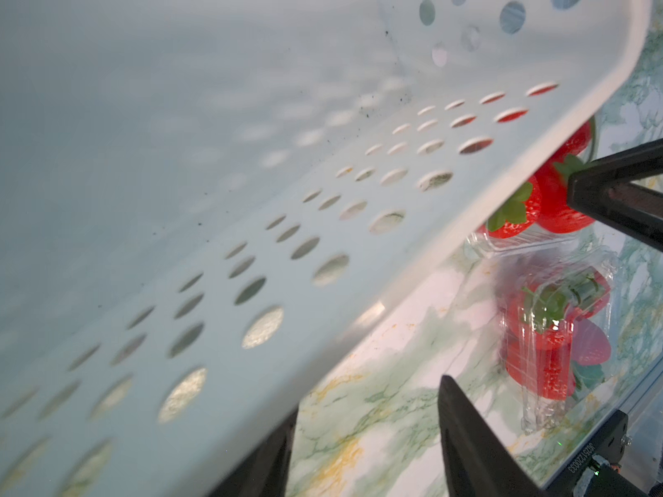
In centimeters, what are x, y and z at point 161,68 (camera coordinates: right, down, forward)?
(-5.4, -5.5, 9.4)

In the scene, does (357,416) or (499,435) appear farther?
(499,435)

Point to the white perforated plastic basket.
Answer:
[339, 215]

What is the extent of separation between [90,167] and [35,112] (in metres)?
0.017

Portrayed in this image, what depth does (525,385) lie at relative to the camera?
184 mm

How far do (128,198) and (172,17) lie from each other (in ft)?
0.184

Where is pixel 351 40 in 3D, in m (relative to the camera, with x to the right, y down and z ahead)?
(0.009, -0.082, 0.113)

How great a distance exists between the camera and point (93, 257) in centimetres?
9.9

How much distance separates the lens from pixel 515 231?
0.132 metres

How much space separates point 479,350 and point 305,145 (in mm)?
177

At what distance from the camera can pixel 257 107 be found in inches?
4.19

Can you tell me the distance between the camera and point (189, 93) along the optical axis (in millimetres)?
98

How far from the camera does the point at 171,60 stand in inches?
3.71

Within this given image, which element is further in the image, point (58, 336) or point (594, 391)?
point (594, 391)

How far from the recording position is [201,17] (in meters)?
0.094

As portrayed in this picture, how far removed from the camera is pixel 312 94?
0.369 feet

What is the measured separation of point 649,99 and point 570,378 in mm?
267

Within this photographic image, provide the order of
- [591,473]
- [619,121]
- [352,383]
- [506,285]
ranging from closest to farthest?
1. [352,383]
2. [506,285]
3. [619,121]
4. [591,473]
